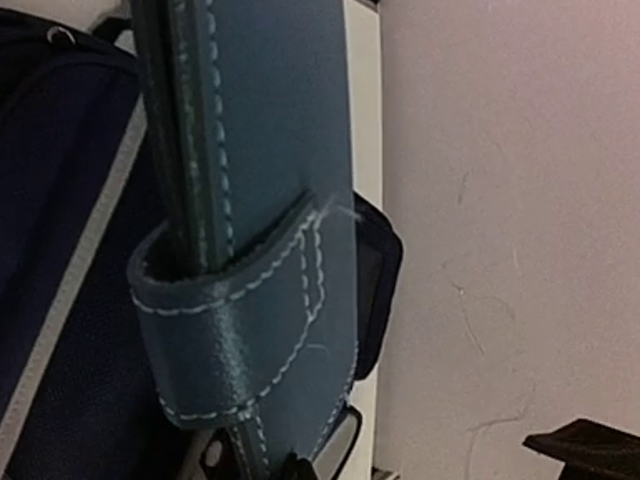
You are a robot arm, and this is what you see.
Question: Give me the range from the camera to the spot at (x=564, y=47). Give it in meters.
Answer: 0.687

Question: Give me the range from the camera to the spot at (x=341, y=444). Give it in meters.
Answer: 0.432

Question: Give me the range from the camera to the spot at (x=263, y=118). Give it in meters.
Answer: 0.076

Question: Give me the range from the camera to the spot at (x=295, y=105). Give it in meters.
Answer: 0.085

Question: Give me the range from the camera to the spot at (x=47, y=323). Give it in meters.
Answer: 0.203

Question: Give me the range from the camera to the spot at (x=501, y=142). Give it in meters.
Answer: 0.744

